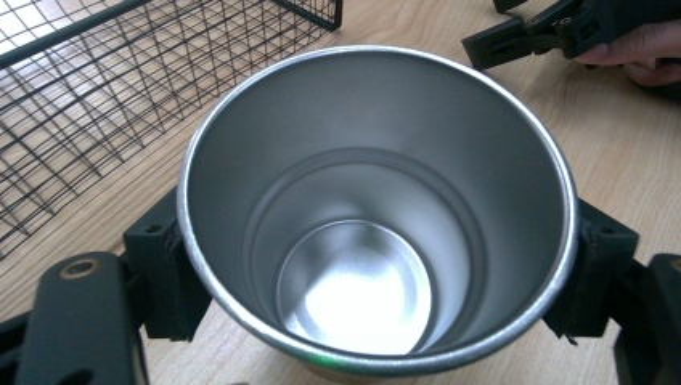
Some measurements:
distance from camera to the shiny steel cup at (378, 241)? 136 millimeters
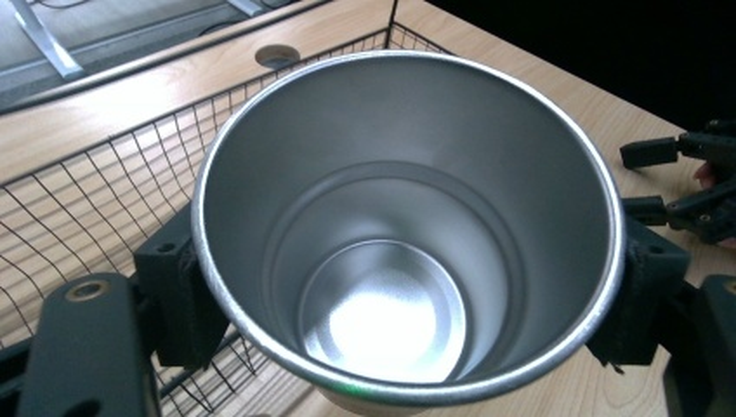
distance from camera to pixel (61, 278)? 243 millimeters
